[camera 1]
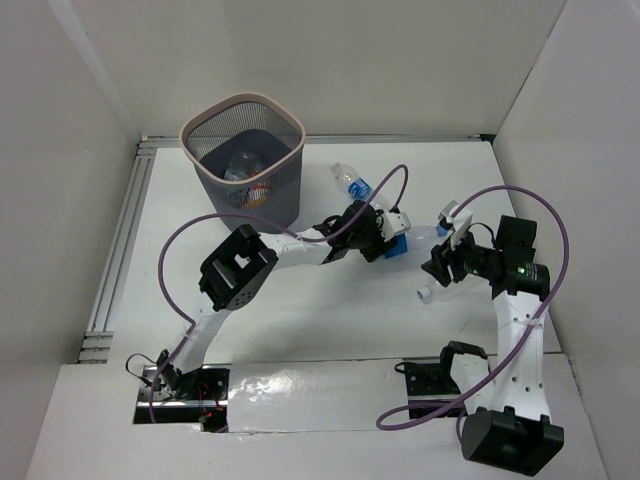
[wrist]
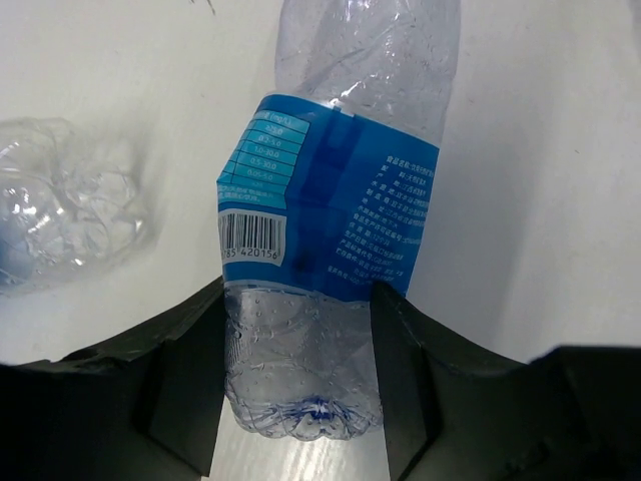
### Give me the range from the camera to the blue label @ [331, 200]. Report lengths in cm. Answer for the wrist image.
It's 12.4 cm away.

